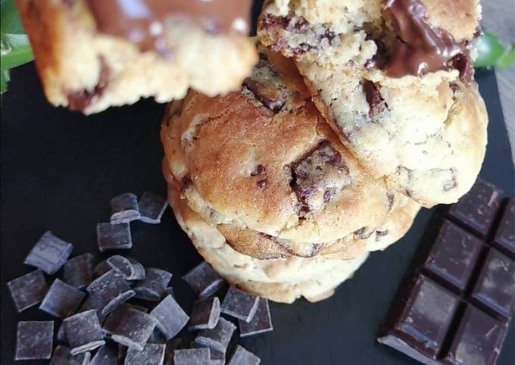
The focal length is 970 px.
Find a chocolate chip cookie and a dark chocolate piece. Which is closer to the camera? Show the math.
Chocolate chip cookie: pixel (270, 161), depth: about 34.5 cm
Dark chocolate piece: pixel (422, 320), depth: about 39.9 cm
Depths: 34.5 < 39.9
Closer: chocolate chip cookie
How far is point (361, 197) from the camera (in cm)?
34.8
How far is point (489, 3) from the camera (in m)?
0.53
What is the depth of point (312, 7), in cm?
30.7
